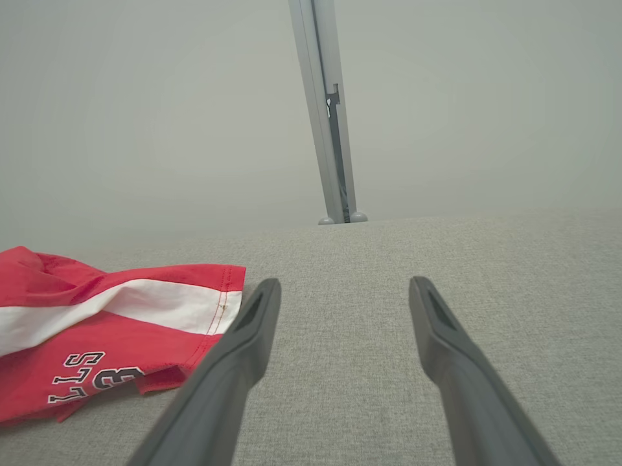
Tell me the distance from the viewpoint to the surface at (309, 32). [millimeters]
Roughly 576 millimeters from the viewpoint.
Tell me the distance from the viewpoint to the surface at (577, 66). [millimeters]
Roughly 521 millimeters from the viewpoint.
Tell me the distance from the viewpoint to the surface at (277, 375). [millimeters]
Roughly 212 millimeters from the viewpoint.
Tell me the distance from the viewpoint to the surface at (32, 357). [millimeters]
Roughly 216 millimeters from the viewpoint.
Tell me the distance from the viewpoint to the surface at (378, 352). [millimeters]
Roughly 212 millimeters from the viewpoint.
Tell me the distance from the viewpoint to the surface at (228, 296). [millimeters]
Roughly 274 millimeters from the viewpoint.
